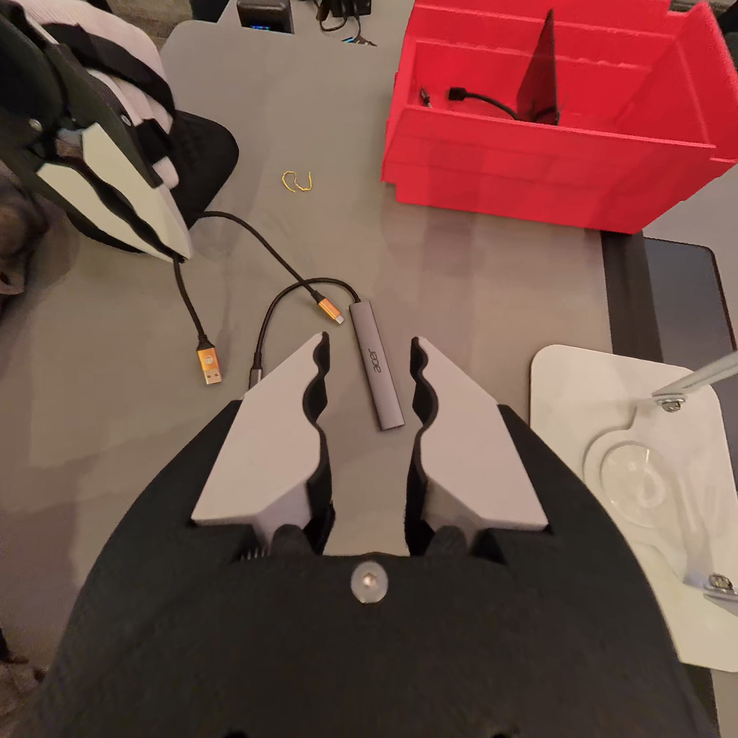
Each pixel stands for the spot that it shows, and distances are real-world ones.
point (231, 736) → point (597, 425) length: 31.4 cm
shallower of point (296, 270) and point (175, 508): Point (175, 508)
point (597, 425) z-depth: 26.7 cm
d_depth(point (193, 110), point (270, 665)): 33.9 cm
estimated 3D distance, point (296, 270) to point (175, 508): 28.1 cm
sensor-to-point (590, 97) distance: 37.9 cm
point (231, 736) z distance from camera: 3.6 cm
